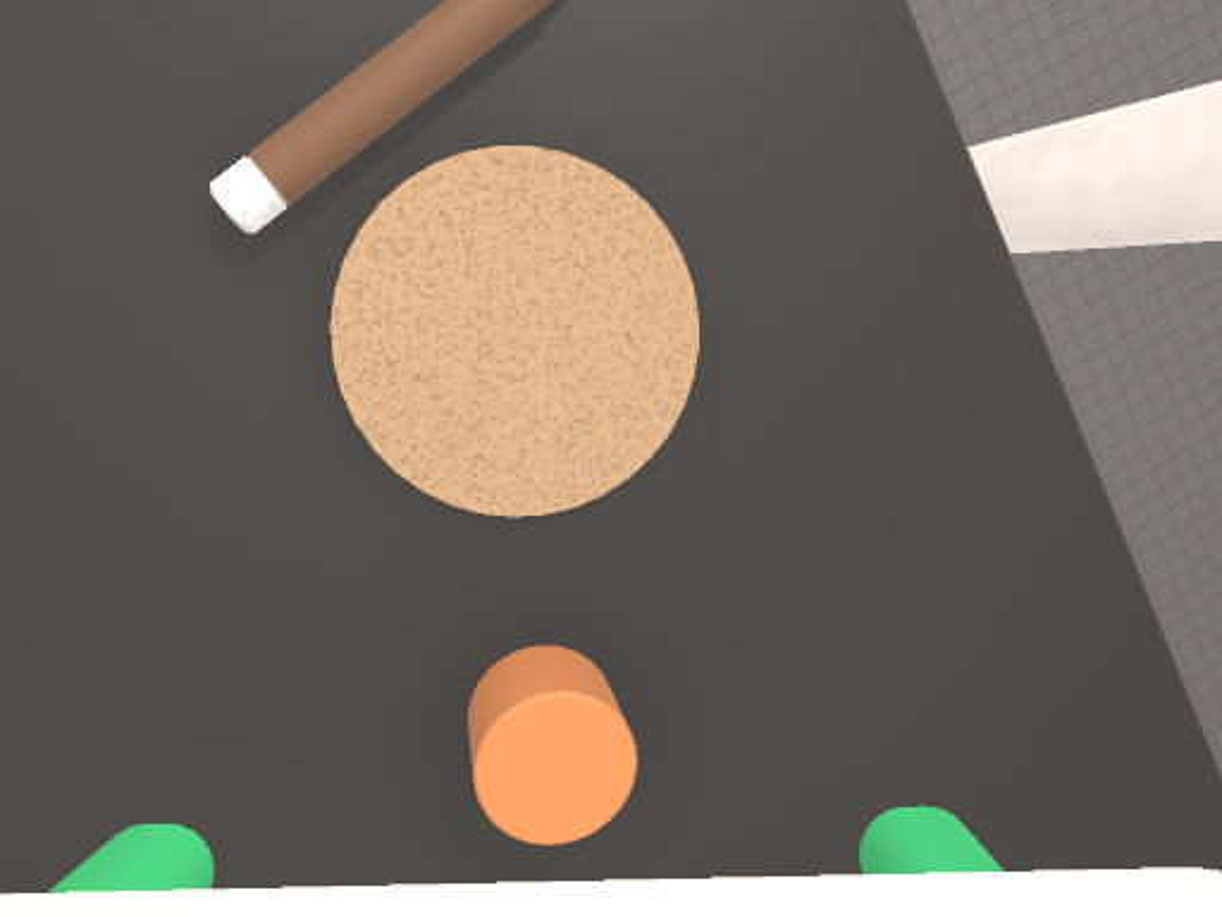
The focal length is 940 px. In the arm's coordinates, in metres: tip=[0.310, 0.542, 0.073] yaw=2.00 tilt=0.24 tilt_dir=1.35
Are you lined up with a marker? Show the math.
Marker: at (363, 106)
Spot straight below the gripper: (478, 565)
Offset right in the picture ≈ -0.019 m
Offset up in the picture ≈ 0.107 m
Picture right, in the arm's axes = (cos(yaw), sin(yaw)) = (cos(2.00), sin(2.00)) = (-0.416, 0.909)
Picture up, in the arm's axes = (-sin(yaw), cos(yaw)) = (-0.909, -0.416)
Move = offset right * picture right + offset up * picture up = -0.019 * (-0.416, 0.909) + 0.107 * (-0.909, -0.416) = (-0.089, -0.062) m
New position = tip + move = (0.310, 0.542) + (-0.089, -0.062) = (0.221, 0.480) m
Length of the move = sqrt((-0.089)^2 + (-0.062)^2) = 0.108 m
Lined up (within 0.02 m)? 0.108 >= 0.02, so no
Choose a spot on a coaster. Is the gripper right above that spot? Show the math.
Coaster: at (514, 330)
Spot straight below the gripper: (478, 565)
Offset right in the picture ≈ 0.011 m
Offset up in the picture ≈ 0.058 m
Picture right, in the arm's axes = (cos(yaw), sin(yaw)) = (cos(2.00), sin(2.00)) = (-0.416, 0.909)
Picture up, in the arm's axes = (-sin(yaw), cos(yaw)) = (-0.909, -0.416)
Move = offset right * picture right + offset up * picture up = 0.011 * (-0.416, 0.909) + 0.058 * (-0.909, -0.416) = (-0.057, -0.014) m
New position = tip + move = (0.310, 0.542) + (-0.057, -0.014) = (0.253, 0.528) m
Length of the move = sqrt((-0.057)^2 + (-0.014)^2) = 0.059 m
Lined up (within 0.02 m)? 0.059 >= 0.02, so no
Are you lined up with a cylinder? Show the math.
Cylinder: at (550, 746)
Spot straight below the gripper: (478, 565)
Offset right in the picture ≈ 0.013 m
Offset up in the picture ≈ -0.036 m
Picture right, in the arm's axes = (cos(yaw), sin(yaw)) = (cos(2.00), sin(2.00)) = (-0.416, 0.909)
Picture up, in the arm's axes = (-sin(yaw), cos(yaw)) = (-0.909, -0.416)
Move = offset right * picture right + offset up * picture up = 0.013 * (-0.416, 0.909) + (-0.036) * (-0.909, -0.416) = (0.027, 0.027) m
New position = tip + move = (0.310, 0.542) + (0.027, 0.027) = (0.337, 0.569) m
Length of the move = sqrt(0.027^2 + 0.027^2) = 0.038 m
Lined up (within 0.02 m)? 0.038 >= 0.02, so no
